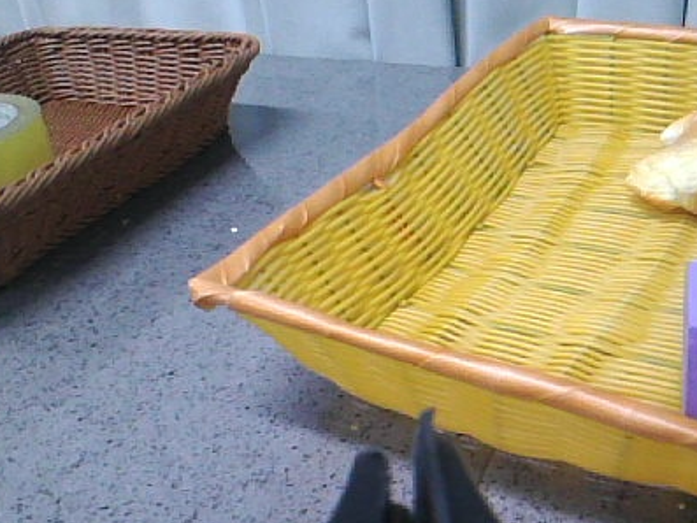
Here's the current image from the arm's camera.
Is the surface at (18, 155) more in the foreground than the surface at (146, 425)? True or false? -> false
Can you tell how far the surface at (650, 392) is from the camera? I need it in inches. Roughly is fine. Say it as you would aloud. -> fourteen inches
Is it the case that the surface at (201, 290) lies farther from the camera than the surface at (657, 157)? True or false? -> false
